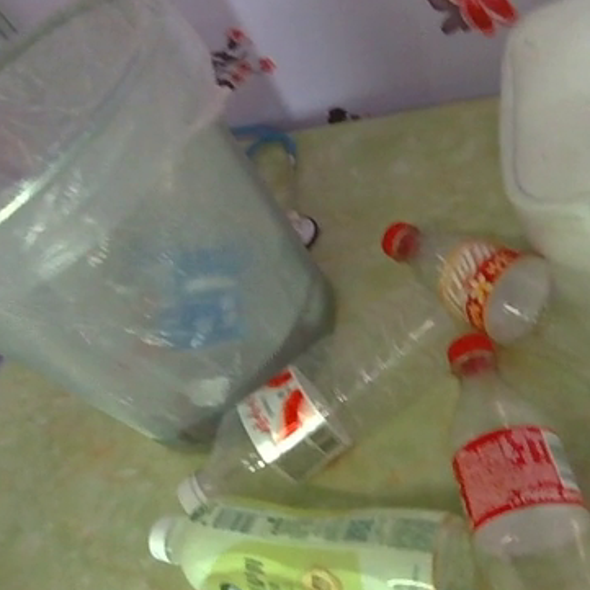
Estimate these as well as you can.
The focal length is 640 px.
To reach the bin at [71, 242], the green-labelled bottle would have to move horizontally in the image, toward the left.
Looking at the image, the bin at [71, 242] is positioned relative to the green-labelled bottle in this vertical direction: up.
